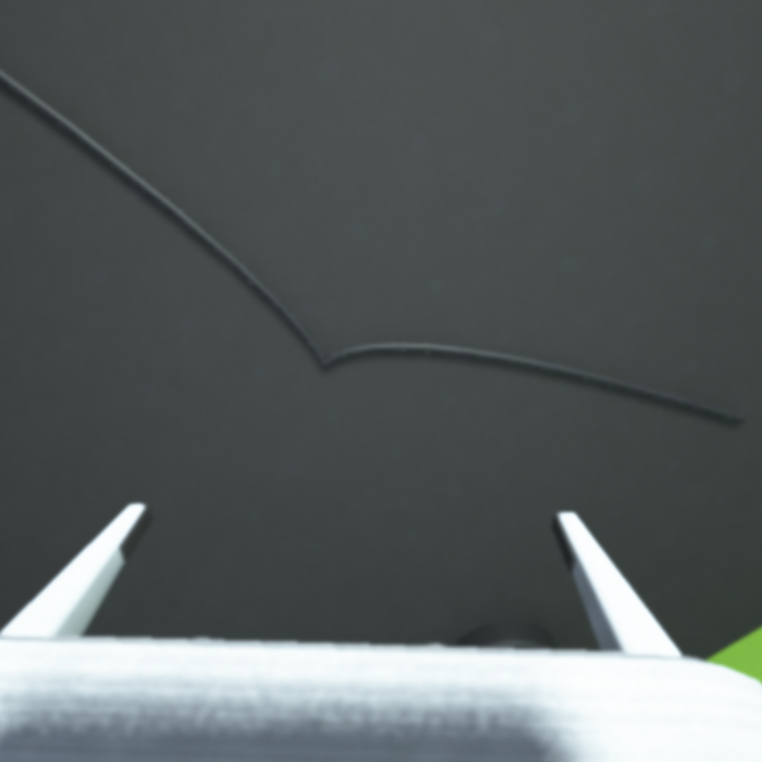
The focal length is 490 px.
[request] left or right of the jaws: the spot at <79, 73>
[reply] Left, judging by the image.
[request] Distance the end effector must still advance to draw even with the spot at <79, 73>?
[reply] Something like 15.8cm.
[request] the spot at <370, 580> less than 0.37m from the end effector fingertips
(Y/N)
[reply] Y
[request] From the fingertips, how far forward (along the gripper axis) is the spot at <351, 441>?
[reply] About 16.0cm along the axis.
